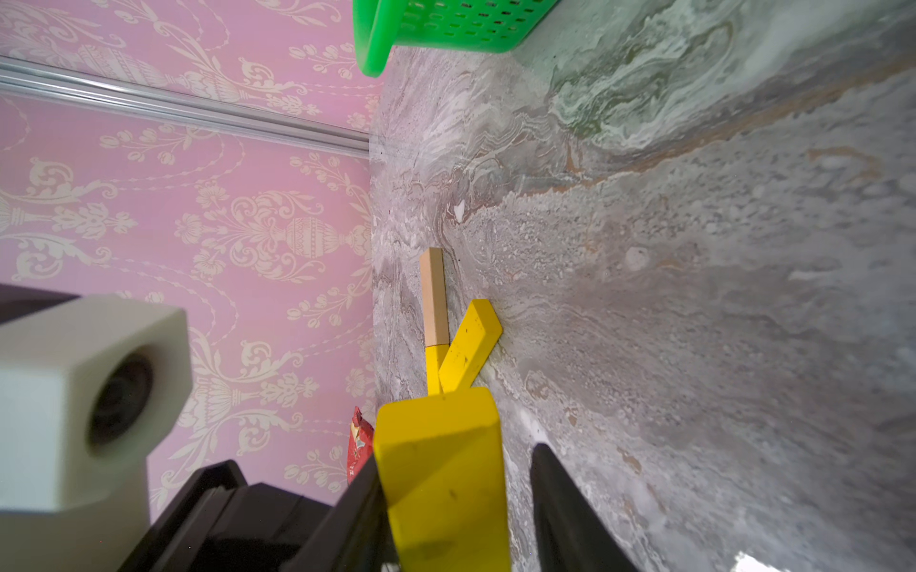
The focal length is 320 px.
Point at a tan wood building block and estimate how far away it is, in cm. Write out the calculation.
Pixel: (431, 259)
Edges: (429, 248), (437, 345)
Span in the image = sqrt((437 - 429)^2 + (345 - 248)^2) = 97 px
Actual span: about 8.9 cm
Depth = focal length * actual span / span in the image = 320 * 8.9 / 97 = 29.4 cm
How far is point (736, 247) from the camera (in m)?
0.11
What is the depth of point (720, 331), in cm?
11.1
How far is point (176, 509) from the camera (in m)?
0.11
